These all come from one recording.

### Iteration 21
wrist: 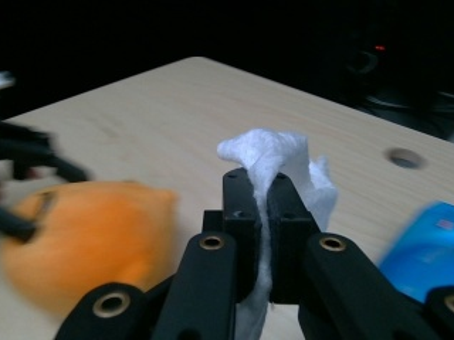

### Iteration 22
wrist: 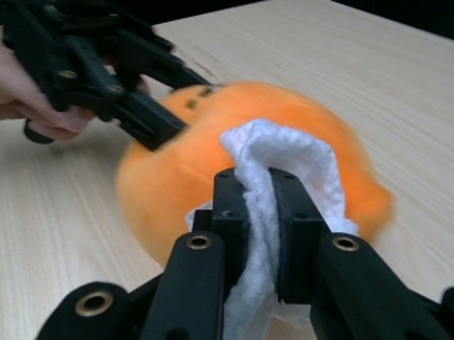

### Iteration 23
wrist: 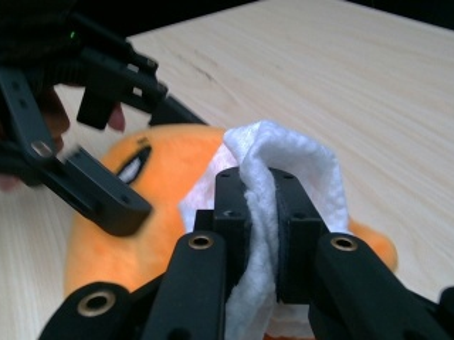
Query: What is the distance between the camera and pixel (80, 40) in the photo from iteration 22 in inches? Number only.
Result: 6.6
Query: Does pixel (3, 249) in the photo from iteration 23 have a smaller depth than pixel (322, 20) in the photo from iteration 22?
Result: yes
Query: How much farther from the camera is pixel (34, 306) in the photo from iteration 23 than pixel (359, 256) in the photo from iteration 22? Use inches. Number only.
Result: 4.5
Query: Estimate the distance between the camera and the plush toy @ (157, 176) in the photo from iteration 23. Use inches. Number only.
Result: 4.7
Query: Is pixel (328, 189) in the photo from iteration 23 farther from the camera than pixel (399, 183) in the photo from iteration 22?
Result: no
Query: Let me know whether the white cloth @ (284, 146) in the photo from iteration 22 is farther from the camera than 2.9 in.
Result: yes
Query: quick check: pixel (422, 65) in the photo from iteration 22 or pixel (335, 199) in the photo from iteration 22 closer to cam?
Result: pixel (335, 199) in the photo from iteration 22
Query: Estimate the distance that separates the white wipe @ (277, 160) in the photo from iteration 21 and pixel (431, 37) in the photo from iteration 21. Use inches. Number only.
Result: 69.7
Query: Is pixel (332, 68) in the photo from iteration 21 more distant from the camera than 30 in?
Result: yes
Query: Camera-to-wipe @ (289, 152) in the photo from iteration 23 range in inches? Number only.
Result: 4.3
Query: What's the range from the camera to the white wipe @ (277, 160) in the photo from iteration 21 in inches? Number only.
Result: 4.0
